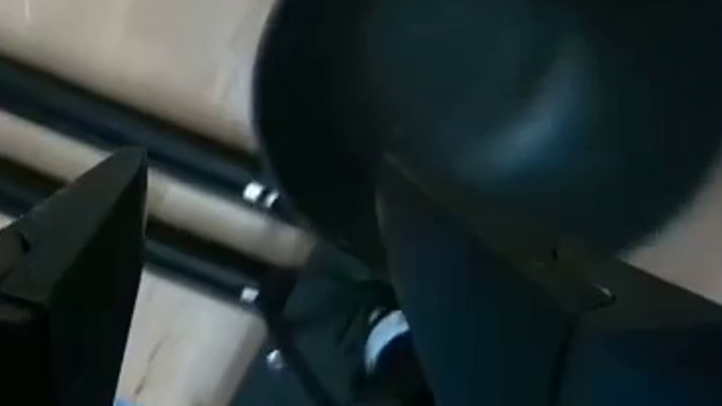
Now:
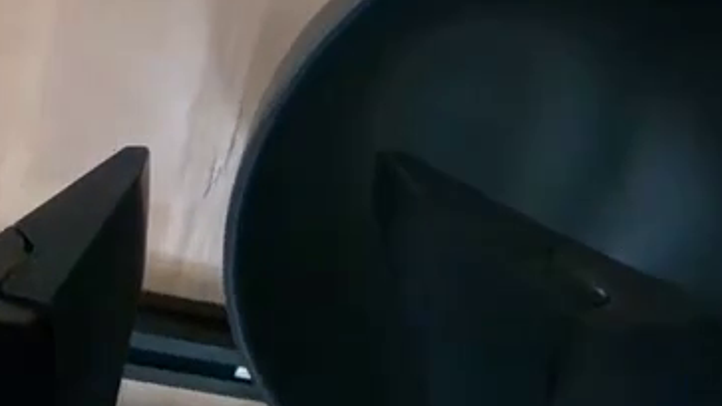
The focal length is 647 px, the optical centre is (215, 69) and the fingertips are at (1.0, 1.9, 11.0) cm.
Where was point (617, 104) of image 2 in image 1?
[547, 35]
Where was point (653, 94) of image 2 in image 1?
[568, 28]
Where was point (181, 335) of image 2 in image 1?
[218, 157]
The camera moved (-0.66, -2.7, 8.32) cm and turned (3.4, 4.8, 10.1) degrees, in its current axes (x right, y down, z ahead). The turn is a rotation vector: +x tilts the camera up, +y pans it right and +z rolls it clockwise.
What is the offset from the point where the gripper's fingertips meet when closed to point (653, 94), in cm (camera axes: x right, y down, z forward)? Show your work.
Same point in image 1: (568, 28)
Lens distortion: small
With the camera's turn undone = (568, 28) rotated by (-3.4, -4.8, -10.1) degrees = (491, 13)
Disparity in x = 491 − 653 = -162 px
Pixels from centre = 491 − 215 = 276 px
Depth = (focal length × move right − pixels from centre × move ahead) ÷ disparity = (647 × (-0.66) − 276 × 8.32) ÷ (-162) = (-427.02 − 2296.32) ÷ (-162) = -2723.34 ÷ (-162) = 16.8 cm
Right of the camera ≈ 11.5 cm
Down from the camera ≈ 0.7 cm
From the fingertips = (right, down, depth) − fingertips = (11.5, 0.7, 16.8) − (1.0, 1.9, 11.0) = (10.5, -1.2, 5.8) cm
Would closing now pinch that exact spot? no
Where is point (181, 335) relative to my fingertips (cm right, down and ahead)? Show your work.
Same point in image 1: (218, 157)
Lens distortion: small
With the camera's turn undone = (218, 157) rotated by (-3.4, -4.8, -10.1) degrees = (183, 199)
Disparity in y = 199 − 335 = -136 px
Pixels from centre = 199 − 69 = 130 px
Depth = (focal length × move down − pixels from centre × move ahead) ÷ disparity = (647 × (-2.7) − 130 × 8.32) ÷ (-136) = (-1746.9 − 1081.6) ÷ (-136) = -2828.5 ÷ (-136) = 20.8 cm
Right of the camera = (x − centre x) × depth ÷ focal length = (181 − 215) × 20.8 ÷ 647 = -1.1 cm
Down from the camera = (y − centre y) × depth ÷ focal length = (335 − 69) × 20.8 ÷ 647 = 8.6 cm
From the fingertips = (right, down, depth) − fingertips = (-1.1, 8.6, 20.8) − (1.0, 1.9, 11.0) = (-2.1, 6.7, 9.8) cm
Would closing now pinch that exact spot? no
